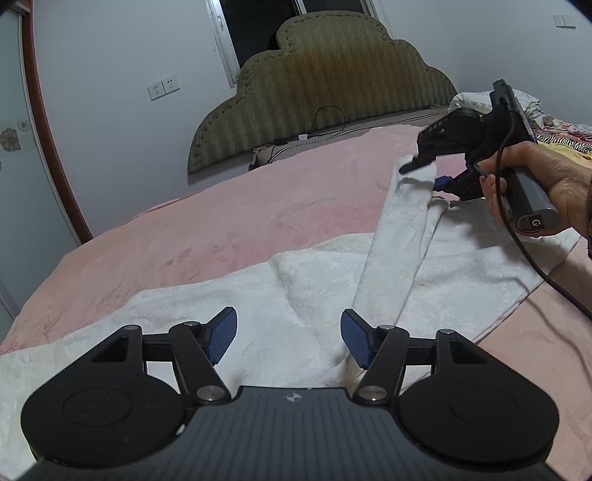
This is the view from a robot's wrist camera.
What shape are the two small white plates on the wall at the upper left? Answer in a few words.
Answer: Roughly square
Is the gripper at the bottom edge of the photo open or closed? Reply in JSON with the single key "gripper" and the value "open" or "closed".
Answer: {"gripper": "open"}
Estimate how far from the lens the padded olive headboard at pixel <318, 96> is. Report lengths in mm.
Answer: 1461
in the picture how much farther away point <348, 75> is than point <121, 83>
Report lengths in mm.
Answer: 317
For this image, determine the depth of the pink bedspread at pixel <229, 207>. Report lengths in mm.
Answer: 583
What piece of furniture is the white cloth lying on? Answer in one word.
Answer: Bed
